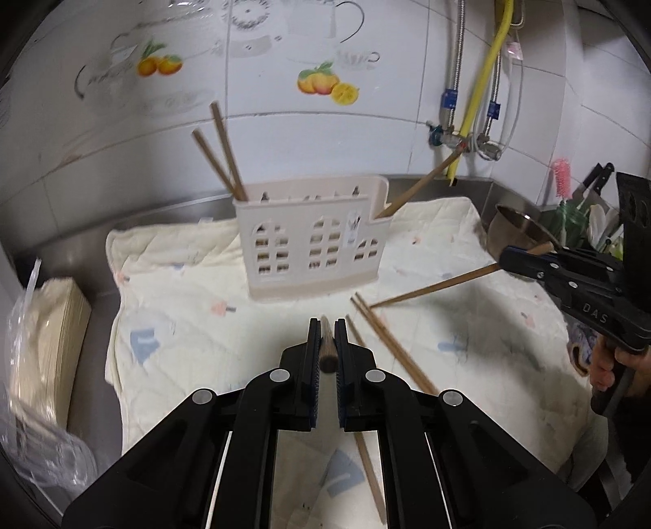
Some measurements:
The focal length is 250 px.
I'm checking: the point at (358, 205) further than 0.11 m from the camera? yes
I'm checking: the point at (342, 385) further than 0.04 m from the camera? yes
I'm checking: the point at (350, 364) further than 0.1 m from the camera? no
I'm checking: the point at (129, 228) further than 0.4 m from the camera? no
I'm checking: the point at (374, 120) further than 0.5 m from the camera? no
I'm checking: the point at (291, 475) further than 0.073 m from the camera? yes
